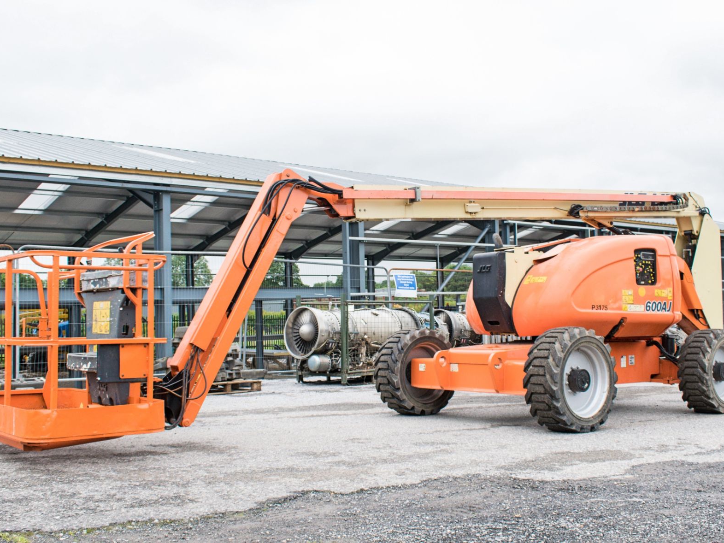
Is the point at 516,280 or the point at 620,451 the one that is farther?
the point at 516,280

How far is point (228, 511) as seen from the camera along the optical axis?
5.10 metres

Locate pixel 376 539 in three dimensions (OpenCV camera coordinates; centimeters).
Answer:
(8, 159, 447)

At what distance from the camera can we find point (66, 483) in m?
6.01

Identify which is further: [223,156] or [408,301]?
[223,156]

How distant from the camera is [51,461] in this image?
6.92 m

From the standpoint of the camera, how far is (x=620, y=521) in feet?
15.7

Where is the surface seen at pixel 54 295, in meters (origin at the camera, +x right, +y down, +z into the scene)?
(-2.58, 0.20, 6.32)

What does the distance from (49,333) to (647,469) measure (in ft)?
17.2

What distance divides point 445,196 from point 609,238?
2162mm

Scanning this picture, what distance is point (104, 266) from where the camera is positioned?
677 cm

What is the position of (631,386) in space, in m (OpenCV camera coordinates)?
(5.08, 2.16, 14.25)

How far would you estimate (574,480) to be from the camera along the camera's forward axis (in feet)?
19.5

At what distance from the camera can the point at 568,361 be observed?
863cm

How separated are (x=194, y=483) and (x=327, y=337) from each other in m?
9.30

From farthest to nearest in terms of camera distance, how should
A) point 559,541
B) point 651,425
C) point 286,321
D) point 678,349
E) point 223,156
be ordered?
point 223,156
point 286,321
point 678,349
point 651,425
point 559,541

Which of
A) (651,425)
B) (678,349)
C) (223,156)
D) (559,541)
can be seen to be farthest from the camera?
(223,156)

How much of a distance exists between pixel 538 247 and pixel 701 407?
294cm

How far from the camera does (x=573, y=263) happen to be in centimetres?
916

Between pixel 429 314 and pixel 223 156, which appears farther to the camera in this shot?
pixel 223 156

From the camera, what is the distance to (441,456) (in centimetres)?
705

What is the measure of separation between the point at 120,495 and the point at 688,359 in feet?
24.2

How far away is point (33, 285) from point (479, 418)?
9.12 metres
